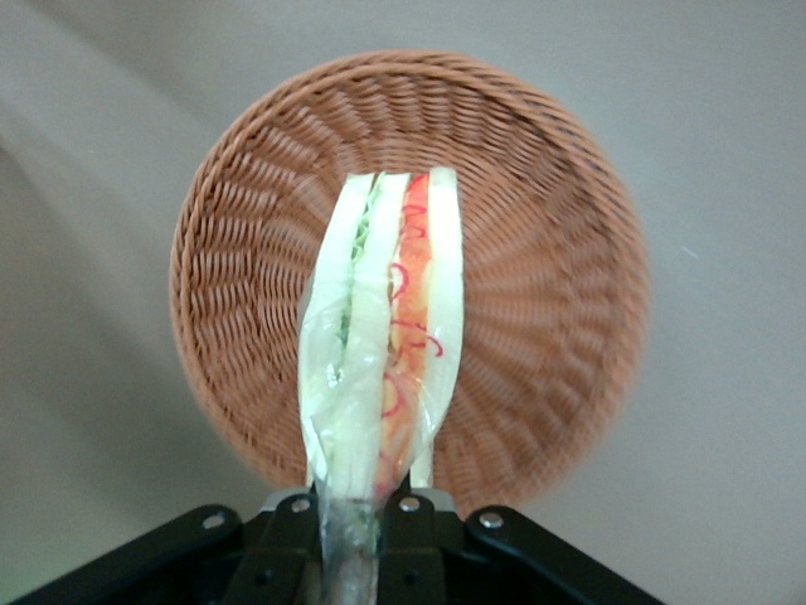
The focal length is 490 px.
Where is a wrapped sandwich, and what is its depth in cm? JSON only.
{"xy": [382, 359], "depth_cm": 14.1}
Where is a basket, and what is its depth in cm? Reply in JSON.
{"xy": [543, 279], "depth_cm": 32.2}
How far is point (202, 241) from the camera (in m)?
0.31
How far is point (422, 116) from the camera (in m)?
0.30
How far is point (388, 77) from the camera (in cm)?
28.0
